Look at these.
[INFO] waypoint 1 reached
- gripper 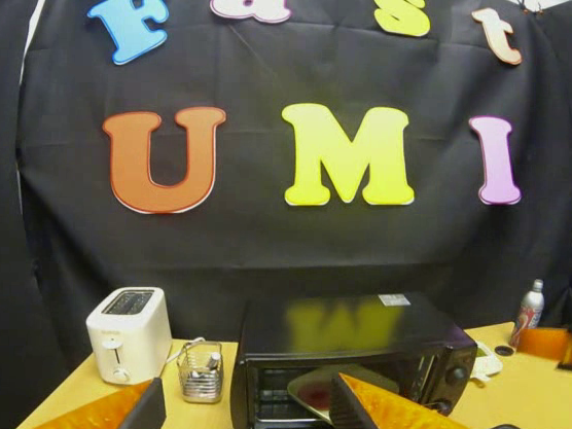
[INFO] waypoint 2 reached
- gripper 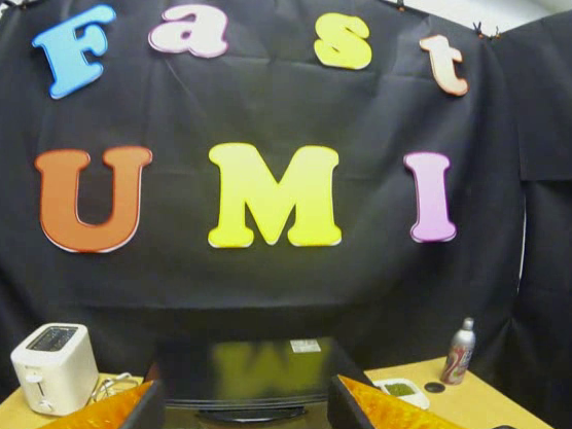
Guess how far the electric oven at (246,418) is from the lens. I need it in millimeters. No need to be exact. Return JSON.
{"value_mm": 311}
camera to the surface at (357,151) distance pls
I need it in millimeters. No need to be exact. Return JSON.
{"value_mm": 867}
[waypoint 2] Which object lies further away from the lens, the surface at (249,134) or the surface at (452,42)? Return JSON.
{"value": "surface at (452,42)"}
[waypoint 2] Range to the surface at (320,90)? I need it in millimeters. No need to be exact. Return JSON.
{"value_mm": 860}
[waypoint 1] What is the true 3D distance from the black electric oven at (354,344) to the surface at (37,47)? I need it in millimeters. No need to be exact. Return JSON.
{"value_mm": 1099}
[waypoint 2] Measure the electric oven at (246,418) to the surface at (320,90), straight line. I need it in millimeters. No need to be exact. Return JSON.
{"value_mm": 873}
